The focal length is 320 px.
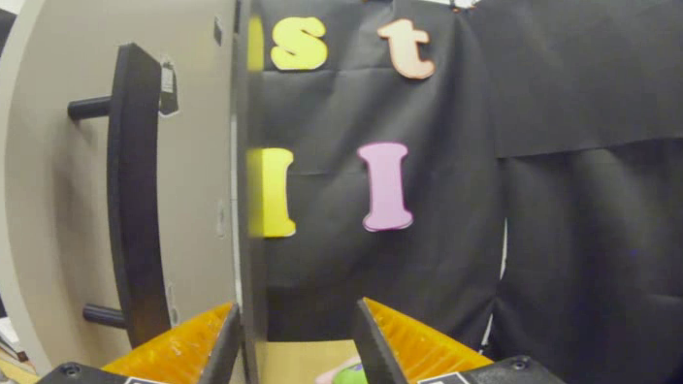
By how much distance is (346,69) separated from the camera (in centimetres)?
118.5

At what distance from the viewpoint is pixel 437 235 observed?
1190mm

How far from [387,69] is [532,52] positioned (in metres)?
0.622

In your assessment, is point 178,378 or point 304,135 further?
point 304,135

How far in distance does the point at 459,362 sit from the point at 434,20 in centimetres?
157.4

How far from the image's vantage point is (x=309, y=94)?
1.153 m

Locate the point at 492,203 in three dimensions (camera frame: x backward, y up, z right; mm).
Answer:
(-1215, -55, 641)

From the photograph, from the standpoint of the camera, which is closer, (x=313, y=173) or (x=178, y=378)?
(x=178, y=378)

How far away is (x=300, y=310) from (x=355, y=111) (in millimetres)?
890

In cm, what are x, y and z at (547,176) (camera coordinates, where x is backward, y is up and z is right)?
(-97.1, 6.0, 76.6)

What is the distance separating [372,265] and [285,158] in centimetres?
55.5

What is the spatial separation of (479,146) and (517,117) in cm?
22.1

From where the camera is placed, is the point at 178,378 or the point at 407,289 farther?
the point at 407,289

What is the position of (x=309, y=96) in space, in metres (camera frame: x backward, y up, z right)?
(-1.153, 0.419, -0.113)

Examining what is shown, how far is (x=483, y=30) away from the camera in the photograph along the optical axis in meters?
1.166

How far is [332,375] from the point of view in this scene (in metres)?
0.662

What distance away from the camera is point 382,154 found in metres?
1.161

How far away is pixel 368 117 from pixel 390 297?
0.794 m

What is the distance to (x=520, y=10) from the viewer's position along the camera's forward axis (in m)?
0.916

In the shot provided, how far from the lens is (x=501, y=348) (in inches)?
43.88

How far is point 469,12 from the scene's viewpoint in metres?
1.222
